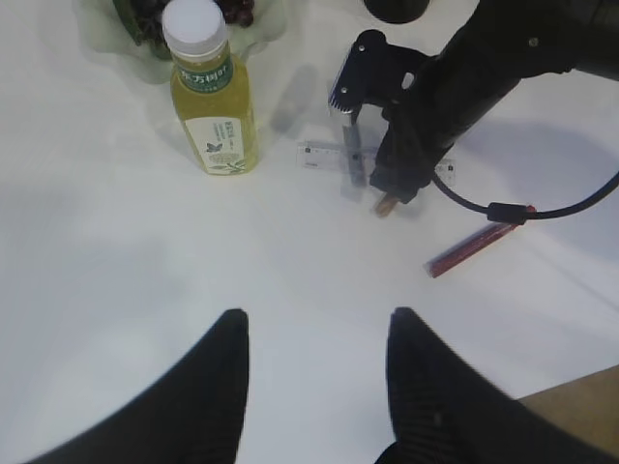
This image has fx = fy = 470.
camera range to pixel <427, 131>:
35.7 cm.
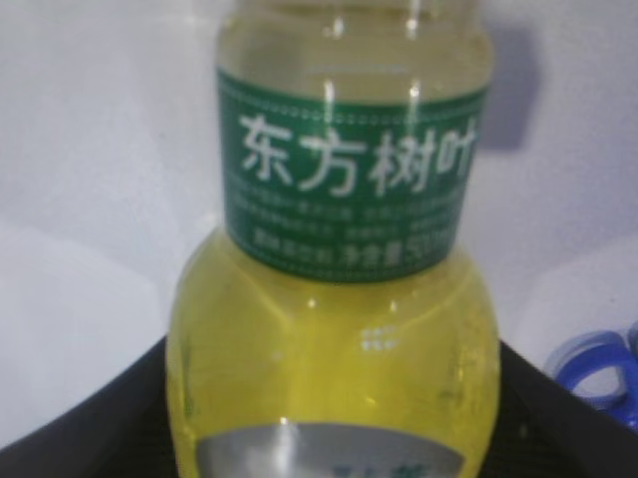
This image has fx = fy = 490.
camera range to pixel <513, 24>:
9.9 cm.
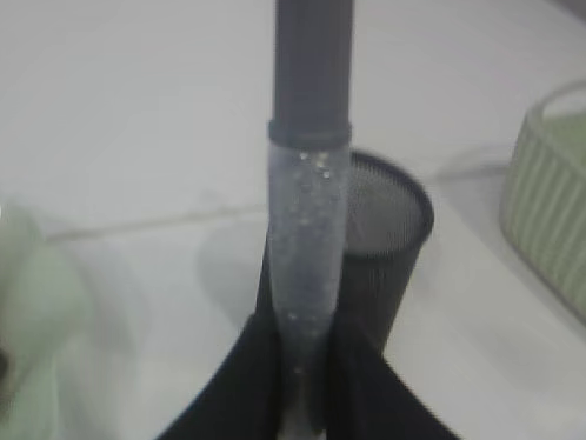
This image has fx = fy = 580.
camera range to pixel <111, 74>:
53.8 cm.
